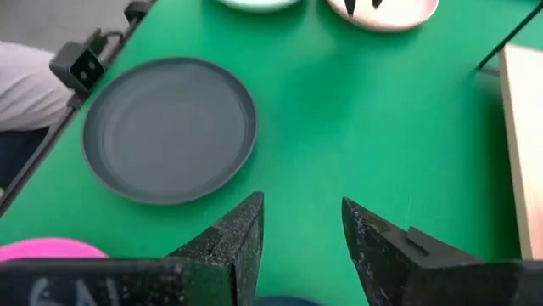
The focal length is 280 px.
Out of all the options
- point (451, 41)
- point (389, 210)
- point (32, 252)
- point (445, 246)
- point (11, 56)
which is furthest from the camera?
point (11, 56)

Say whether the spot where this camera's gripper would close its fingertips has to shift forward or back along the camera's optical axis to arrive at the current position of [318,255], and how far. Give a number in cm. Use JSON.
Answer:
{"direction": "forward", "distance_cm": 16.7}

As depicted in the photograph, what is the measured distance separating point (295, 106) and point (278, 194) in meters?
0.12

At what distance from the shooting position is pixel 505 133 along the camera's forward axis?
35.5 centimetres

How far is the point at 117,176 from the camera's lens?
0.29m

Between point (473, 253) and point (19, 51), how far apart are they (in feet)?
2.93

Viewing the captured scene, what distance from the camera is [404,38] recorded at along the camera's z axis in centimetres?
41.9

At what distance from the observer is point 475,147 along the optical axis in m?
0.34

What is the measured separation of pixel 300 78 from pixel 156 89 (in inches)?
7.40

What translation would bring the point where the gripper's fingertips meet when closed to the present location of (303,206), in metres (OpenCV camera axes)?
(0.023, 0.038, 0.188)

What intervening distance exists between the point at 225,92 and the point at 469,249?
0.33 m

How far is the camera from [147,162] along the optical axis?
11.97 inches

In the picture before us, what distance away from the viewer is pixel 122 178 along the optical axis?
0.29m

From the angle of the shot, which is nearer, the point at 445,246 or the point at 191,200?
the point at 445,246

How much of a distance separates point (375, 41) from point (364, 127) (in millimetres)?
158

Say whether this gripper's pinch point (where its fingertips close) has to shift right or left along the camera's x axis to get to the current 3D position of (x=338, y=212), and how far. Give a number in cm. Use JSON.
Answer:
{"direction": "right", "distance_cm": 6.1}

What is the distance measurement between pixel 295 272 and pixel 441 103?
295 mm

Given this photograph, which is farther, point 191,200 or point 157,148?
point 157,148

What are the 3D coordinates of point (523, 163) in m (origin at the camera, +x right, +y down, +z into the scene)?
(0.265, 0.010, 0.287)

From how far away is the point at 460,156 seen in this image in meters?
0.34

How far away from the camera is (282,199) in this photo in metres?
0.30

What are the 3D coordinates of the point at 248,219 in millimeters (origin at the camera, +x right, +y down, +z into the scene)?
(-7, 19, 80)

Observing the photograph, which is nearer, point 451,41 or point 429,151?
point 429,151

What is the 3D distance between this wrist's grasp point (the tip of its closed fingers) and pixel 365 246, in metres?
0.03

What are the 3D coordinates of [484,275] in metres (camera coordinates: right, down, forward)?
(0.032, 0.018, 0.041)

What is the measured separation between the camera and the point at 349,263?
10.82 inches

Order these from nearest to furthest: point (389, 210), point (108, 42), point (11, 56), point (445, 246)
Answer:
point (445, 246)
point (389, 210)
point (108, 42)
point (11, 56)
